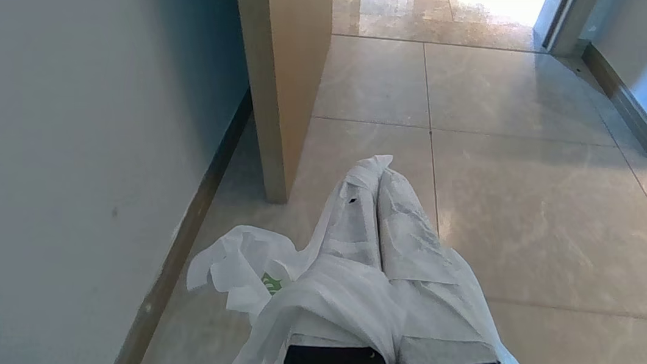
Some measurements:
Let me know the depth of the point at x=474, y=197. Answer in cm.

108.0cm

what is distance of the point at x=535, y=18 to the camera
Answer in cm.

193.9cm

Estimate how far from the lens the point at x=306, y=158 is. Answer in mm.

1184mm

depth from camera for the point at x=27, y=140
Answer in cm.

48.0cm

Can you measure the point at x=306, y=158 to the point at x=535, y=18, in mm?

1523mm

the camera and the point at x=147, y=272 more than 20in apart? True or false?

true

